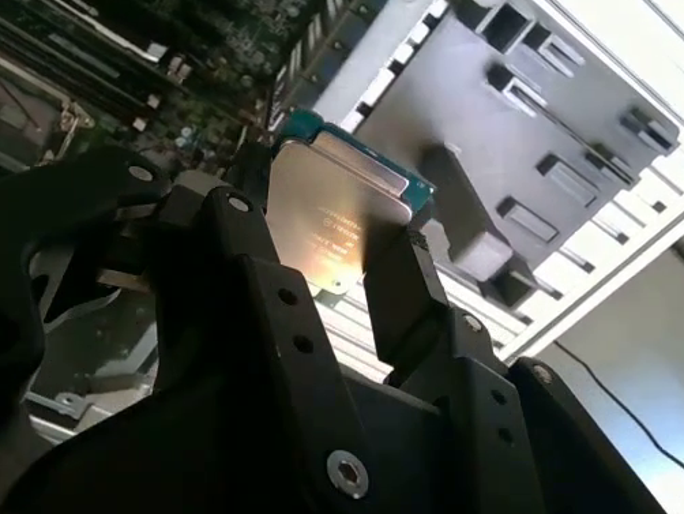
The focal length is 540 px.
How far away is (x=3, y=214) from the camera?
76 mm

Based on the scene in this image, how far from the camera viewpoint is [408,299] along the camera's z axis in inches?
5.34

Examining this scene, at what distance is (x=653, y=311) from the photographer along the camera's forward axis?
30.81 inches

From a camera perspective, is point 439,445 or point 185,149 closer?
point 439,445

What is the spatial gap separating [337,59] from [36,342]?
22.4 cm

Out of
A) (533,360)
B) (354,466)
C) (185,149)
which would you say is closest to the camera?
(354,466)

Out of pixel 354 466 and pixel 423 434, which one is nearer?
pixel 354 466

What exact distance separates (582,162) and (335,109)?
28.9 centimetres

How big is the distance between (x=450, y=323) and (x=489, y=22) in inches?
12.30

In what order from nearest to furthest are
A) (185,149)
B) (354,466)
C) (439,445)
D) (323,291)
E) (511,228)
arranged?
(354,466) < (439,445) < (323,291) < (185,149) < (511,228)

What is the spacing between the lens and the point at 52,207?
0.083 metres

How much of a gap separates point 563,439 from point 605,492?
0.038 ft

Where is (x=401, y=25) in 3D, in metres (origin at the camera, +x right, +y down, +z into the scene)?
(0.025, -0.096, 0.221)

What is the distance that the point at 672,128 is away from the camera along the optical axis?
41.8 cm

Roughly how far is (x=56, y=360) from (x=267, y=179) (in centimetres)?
31.3

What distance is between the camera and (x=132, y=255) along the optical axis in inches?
3.95

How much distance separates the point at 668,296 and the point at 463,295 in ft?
1.342

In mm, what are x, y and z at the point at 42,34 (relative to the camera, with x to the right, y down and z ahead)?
(-204, -151, 347)

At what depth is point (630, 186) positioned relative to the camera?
437mm

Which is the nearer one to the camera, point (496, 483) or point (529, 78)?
point (496, 483)

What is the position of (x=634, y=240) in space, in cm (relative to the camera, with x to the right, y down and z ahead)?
(26.8, -1.6, 50.8)

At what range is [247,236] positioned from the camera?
0.326 ft

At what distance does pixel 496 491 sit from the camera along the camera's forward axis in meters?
0.074
